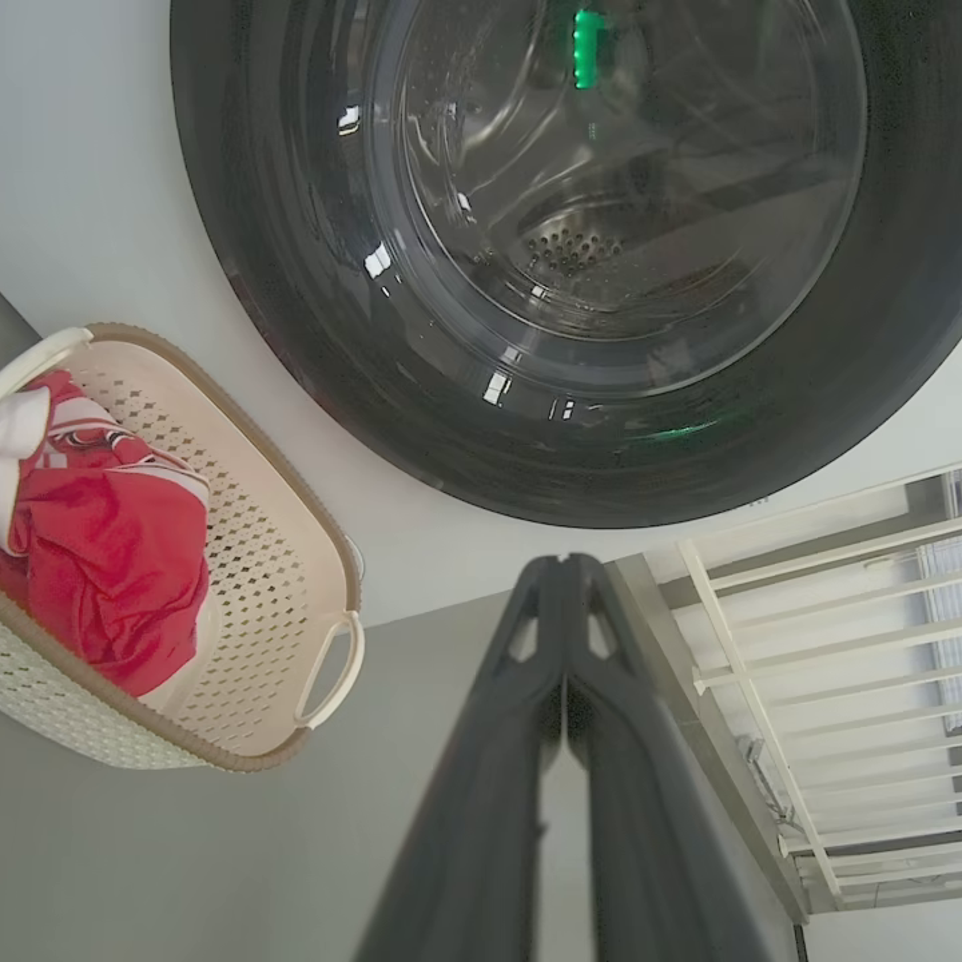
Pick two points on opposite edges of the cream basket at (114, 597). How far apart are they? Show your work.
True span ~ 26.0 cm
Endpoints: (11, 717), (259, 430)
Span in pixels = sqrt((259 - 11)**2 + (717 - 430)**2) = 379 px
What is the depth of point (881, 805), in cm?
270.4
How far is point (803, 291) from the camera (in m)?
0.434
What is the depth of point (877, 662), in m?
2.130
